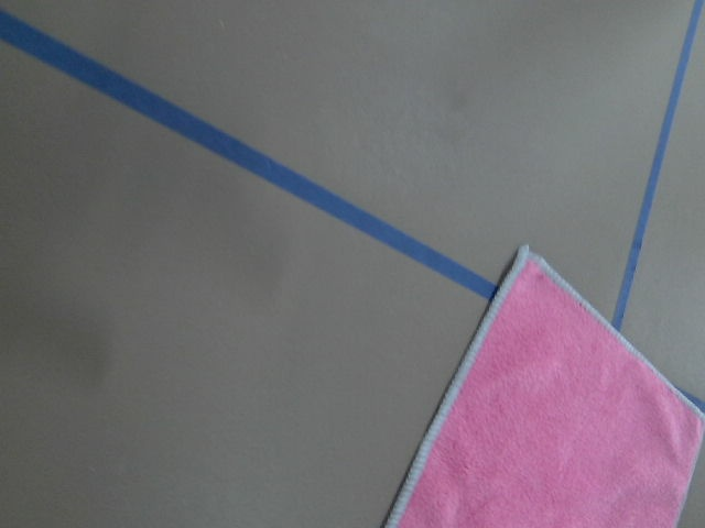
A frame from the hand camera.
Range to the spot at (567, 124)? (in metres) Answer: Approximately 0.324 m.
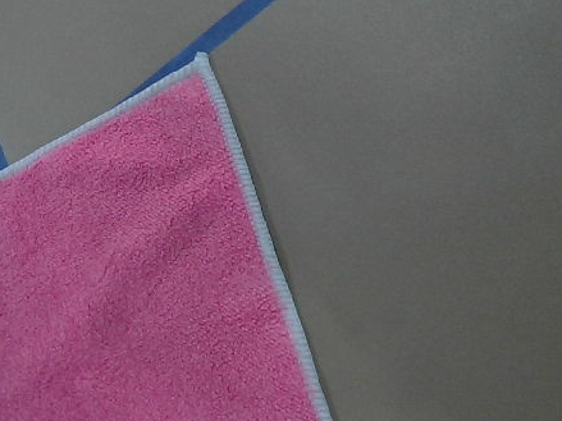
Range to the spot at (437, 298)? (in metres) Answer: Approximately 0.234 m.
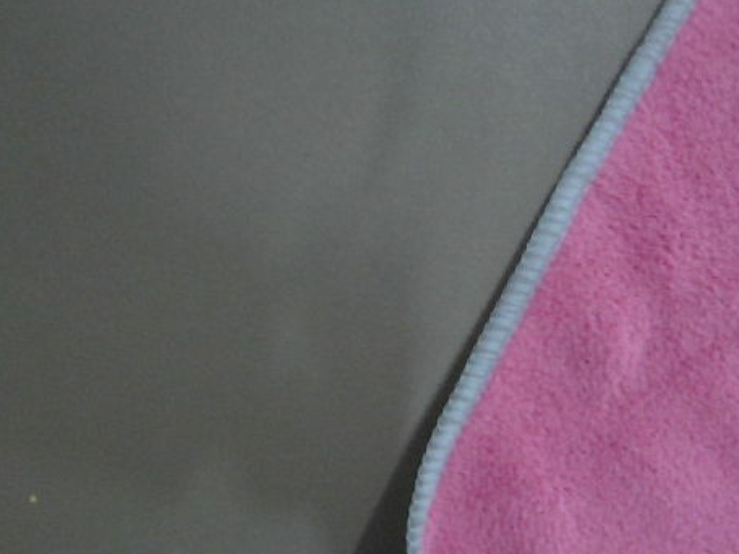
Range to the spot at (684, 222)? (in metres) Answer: Approximately 0.182 m.
